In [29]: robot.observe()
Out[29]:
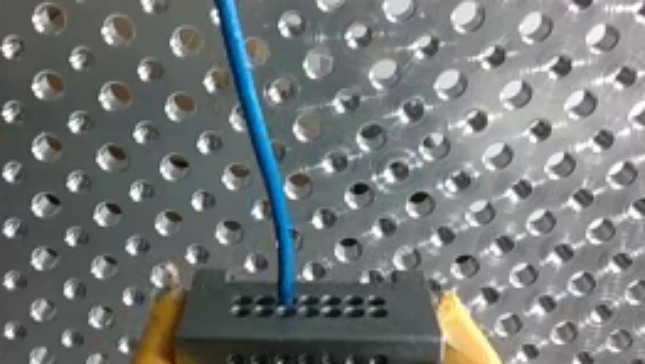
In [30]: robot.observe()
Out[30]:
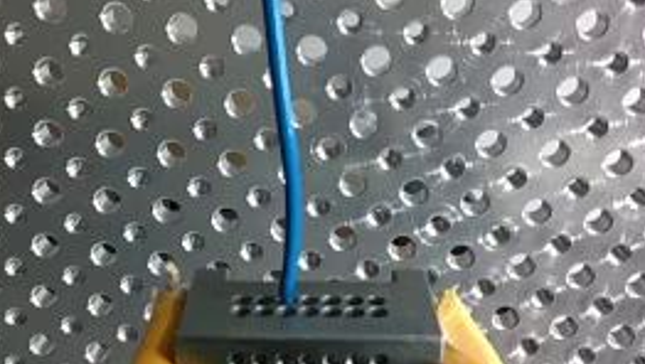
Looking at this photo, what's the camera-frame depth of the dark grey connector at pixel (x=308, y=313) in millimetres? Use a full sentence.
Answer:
The dark grey connector at pixel (x=308, y=313) lies at roughly 121 millimetres from the camera.
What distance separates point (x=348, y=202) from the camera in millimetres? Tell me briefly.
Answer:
The camera sees point (x=348, y=202) at a depth of 244 millimetres.
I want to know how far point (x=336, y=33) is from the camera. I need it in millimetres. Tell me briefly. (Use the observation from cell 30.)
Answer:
Along the camera's viewing axis, point (x=336, y=33) is 226 millimetres out.
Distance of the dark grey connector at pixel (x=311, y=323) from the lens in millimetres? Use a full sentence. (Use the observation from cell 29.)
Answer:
As far as I can tell, the dark grey connector at pixel (x=311, y=323) is 118 millimetres from the camera.
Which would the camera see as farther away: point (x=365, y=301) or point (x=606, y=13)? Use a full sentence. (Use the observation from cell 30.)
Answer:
Comparing point (x=365, y=301) with point (x=606, y=13), the object at greater depth is point (x=606, y=13).
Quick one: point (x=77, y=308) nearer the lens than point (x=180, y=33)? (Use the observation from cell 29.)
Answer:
No
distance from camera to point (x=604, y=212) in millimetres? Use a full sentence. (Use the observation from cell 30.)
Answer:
From where the picture was taken, point (x=604, y=212) is about 248 millimetres away.
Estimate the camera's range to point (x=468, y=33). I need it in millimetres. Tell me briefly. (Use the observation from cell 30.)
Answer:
Point (x=468, y=33) lies at roughly 225 millimetres from the camera.
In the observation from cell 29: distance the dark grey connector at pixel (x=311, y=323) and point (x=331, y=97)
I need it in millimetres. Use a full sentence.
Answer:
In the real scene, the dark grey connector at pixel (x=311, y=323) and point (x=331, y=97) are separated by 121 millimetres, point to point.
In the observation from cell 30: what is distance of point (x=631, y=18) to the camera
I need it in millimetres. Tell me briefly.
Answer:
Point (x=631, y=18) is at a depth of 224 millimetres.
